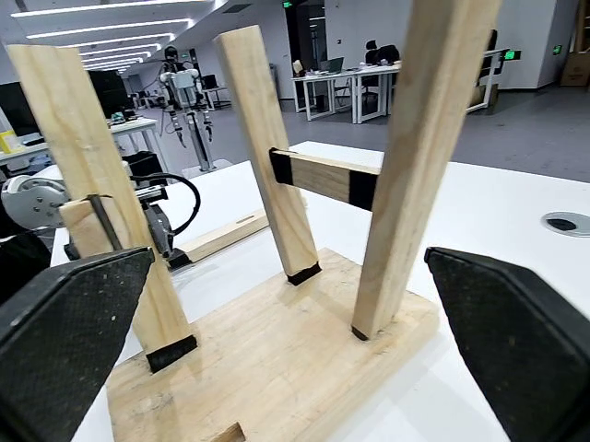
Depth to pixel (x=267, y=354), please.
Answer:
0.212 m
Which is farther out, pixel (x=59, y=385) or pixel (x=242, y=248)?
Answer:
pixel (x=242, y=248)
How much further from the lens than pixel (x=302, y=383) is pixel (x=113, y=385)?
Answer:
0.033 m
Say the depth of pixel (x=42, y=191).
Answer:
0.299 m
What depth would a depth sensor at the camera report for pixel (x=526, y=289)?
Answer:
0.063 m
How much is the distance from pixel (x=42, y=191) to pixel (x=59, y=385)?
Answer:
0.328 m
